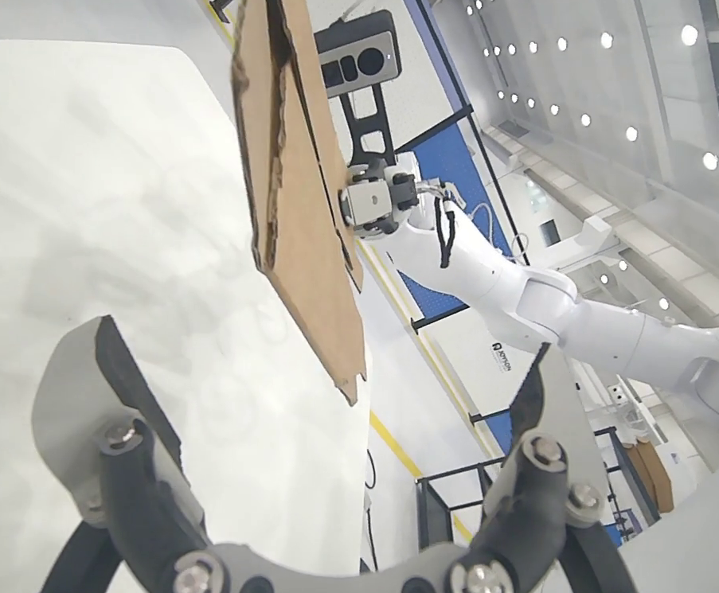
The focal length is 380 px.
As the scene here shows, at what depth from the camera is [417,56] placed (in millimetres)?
2598

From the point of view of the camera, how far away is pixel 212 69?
2155 millimetres

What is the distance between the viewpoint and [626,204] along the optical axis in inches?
213.76

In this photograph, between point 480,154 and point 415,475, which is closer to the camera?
point 415,475

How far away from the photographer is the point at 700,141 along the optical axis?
4114 millimetres

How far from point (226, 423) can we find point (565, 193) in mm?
6727

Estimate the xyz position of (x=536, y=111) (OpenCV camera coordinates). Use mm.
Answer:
(2876, -3015, 6444)

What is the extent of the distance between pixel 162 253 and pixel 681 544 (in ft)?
1.892

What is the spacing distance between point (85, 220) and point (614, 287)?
655.6cm

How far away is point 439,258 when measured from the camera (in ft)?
1.316

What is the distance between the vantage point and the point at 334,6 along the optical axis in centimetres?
251.6

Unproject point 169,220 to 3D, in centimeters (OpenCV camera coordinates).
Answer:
(-18.6, -7.4, 36.8)

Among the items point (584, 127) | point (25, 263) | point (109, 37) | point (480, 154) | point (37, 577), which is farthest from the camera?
point (584, 127)

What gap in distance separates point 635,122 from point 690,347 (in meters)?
5.714

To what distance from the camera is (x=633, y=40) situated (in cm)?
434.6

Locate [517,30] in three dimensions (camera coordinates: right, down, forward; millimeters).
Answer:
(2383, -4017, 5977)

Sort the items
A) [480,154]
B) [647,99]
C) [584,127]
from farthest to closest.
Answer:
[584,127] > [647,99] > [480,154]

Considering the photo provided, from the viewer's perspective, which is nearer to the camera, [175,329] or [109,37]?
[175,329]

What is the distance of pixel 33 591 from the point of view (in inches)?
6.13

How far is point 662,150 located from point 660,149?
28 mm

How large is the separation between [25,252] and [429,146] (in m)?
2.944

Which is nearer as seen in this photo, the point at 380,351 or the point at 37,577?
the point at 37,577

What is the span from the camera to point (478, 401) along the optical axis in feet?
12.728
